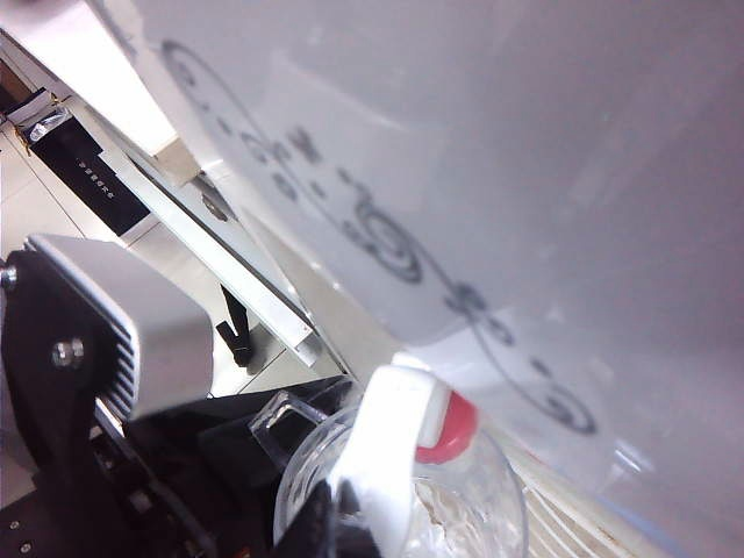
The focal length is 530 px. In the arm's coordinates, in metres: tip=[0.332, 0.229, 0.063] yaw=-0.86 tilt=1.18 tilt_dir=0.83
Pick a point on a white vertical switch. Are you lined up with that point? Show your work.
White vertical switch: at (390, 448)
Where the gripper would land if lowered straight down: (334, 486)
Gap right in the picture ≈ 0.010 m
Gap up in the picture ≈ 0.007 m
Picture right, in the arm's axes = (cos(yaw), sin(yaw)) = (cos(-0.86), sin(-0.86)) = (0.652, -0.758)
Picture up, in the arm's axes = (-sin(yaw), cos(yaw)) = (0.758, 0.652)
Move = gap right × picture right + gap up × picture up = 0.010 × (0.652, -0.758) + 0.007 × (0.758, 0.652) = (0.012, -0.003) m
Target = tip + move = (0.332, 0.229) + (0.012, -0.003) = (0.344, 0.226) m
Distance to move = √(0.012² + (-0.003)²) = 0.012 m
Lined up (within 0.02 m)? 0.012 < 0.02, so yes
